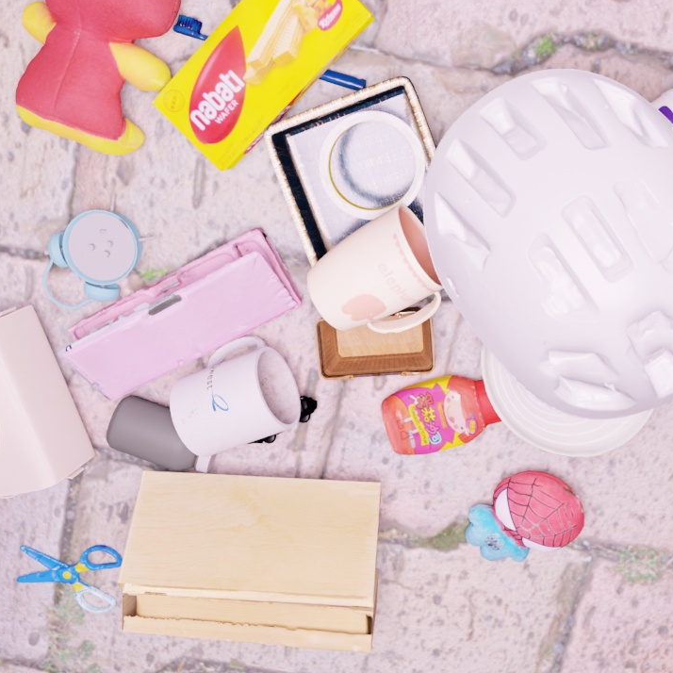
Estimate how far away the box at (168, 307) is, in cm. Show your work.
Opposite edges: (71, 368), (280, 257)
Physical size parallel to the image plane ≈ 23.5 cm
Size in pixels = √((280 - 71)² + (368 - 257)²) = 237 px
Focal length ≈ 860 px
Distance = focal length · physical size / size in pixels = 860 · 23.5 / 237 = 85.3 cm
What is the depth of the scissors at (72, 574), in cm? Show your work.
Opposite edges: (21, 550), (116, 550)
Physical size parallel to the image plane ≈ 10.8 cm
Size in pixels = 116 - 21 = 95 px
Distance = focal length · physical size / size in pixels = 860 · 10.8 / 95 = 97.8 cm
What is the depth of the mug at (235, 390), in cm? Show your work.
Opposite edges: (171, 421), (292, 373)
Physical size parallel to the image plane ≈ 12.8 cm
Size in pixels = √((292 - 171)² + (421 - 373)²) = 130 px
Distance = focal length · physical size / size in pixels = 860 · 12.8 / 130 = 84.7 cm
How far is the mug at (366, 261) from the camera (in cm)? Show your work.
Opposite edges: (313, 303), (426, 240)
Physical size parallel to the image plane ≈ 11.5 cm
Size in pixels = √((426 - 313)² + (303 - 240)²) = 129 px
Distance = focal length · physical size / size in pixels = 860 · 11.5 / 129 = 76.7 cm
